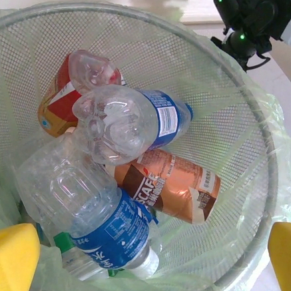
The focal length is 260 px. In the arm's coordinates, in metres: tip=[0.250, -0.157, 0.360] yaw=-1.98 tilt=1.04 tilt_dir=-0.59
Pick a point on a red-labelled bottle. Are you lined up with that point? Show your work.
Red-labelled bottle: at (58, 102)
Where the gripper would land, going straight down: (95, 278)
Error right in the image ≈ -0.058 m
Error up in the image ≈ 0.143 m
Image right, in the arm's axes = (cos(yaw), sin(yaw)) = (cos(-1.98), sin(-1.98)) = (-0.398, -0.917)
Image up, in the arm's axes = (-sin(yaw), cos(yaw)) = (0.917, -0.398)
Move = error right · image right + error up · image up = -0.058 · (-0.398, -0.917) + 0.143 · (0.917, -0.398) = (0.154, -0.004) m
Goal = tip + move = (0.250, -0.157) + (0.154, -0.004) = (0.404, -0.161) m
Distance to move = √(0.154² + (-0.004)²) = 0.154 m
Lined up (within 0.02 m)? 0.154 ≥ 0.02, so no
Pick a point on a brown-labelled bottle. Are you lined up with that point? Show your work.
Brown-labelled bottle: at (178, 190)
Where the gripper would land, going straight down: (95, 278)
Error right in the image ≈ 0.063 m
Error up in the image ≈ 0.070 m
Image right, in the arm's axes = (cos(yaw), sin(yaw)) = (cos(-1.98), sin(-1.98)) = (-0.398, -0.917)
Image up, in the arm's axes = (-sin(yaw), cos(yaw)) = (0.917, -0.398)
Move = error right · image right + error up · image up = 0.063 · (-0.398, -0.917) + 0.070 · (0.917, -0.398) = (0.039, -0.086) m
Goal = tip + move = (0.250, -0.157) + (0.039, -0.086) = (0.289, -0.243) m
Distance to move = √(0.039² + (-0.086)²) = 0.094 m
Lined up (within 0.02 m)? 0.094 ≥ 0.02, so no
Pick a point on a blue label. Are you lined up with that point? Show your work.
Blue label: at (166, 118)
Where the gripper would land, going straight down: (95, 278)
Error right in the image ≈ 0.036 m
Error up in the image ≈ 0.115 m
Image right, in the arm's axes = (cos(yaw), sin(yaw)) = (cos(-1.98), sin(-1.98)) = (-0.398, -0.917)
Image up, in the arm's axes = (-sin(yaw), cos(yaw)) = (0.917, -0.398)
Move = error right · image right + error up · image up = 0.036 · (-0.398, -0.917) + 0.115 · (0.917, -0.398) = (0.091, -0.079) m
Goal = tip + move = (0.250, -0.157) + (0.091, -0.079) = (0.341, -0.236) m
Distance to move = √(0.091² + (-0.079)²) = 0.121 m
Lined up (within 0.02 m)? 0.121 ≥ 0.02, so no
